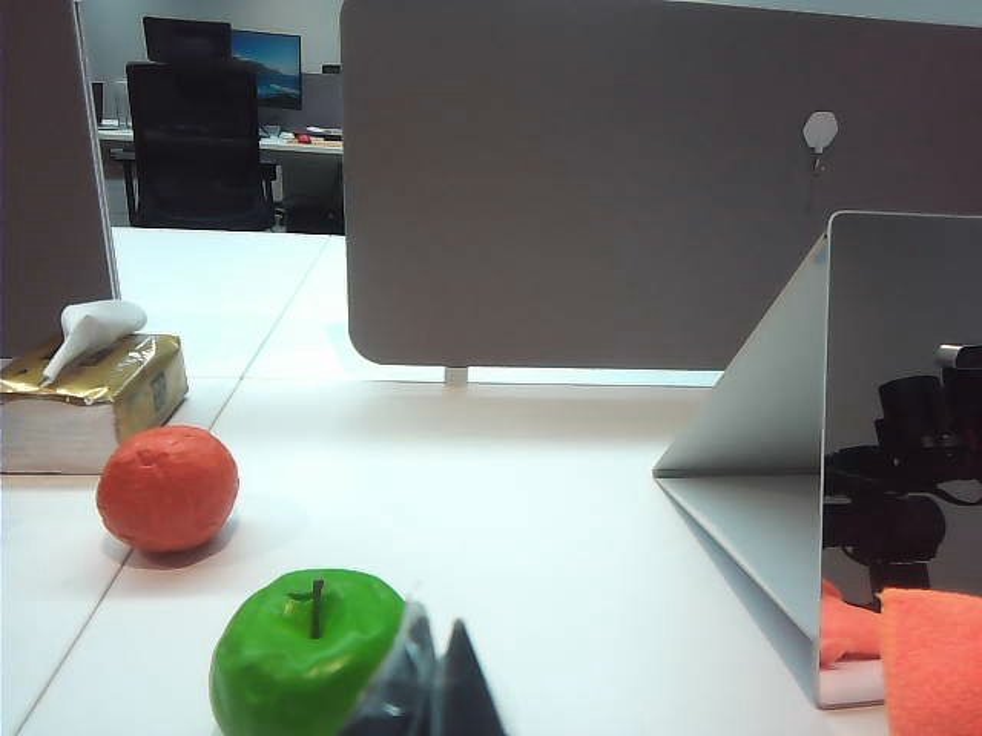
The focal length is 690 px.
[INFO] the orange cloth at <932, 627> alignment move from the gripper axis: right by 15 cm; down by 10 cm
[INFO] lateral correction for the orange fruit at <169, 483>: left
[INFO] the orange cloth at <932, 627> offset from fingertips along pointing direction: 10 cm
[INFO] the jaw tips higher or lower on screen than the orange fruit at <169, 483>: lower
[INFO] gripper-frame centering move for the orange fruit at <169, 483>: left by 18 cm; down by 16 cm
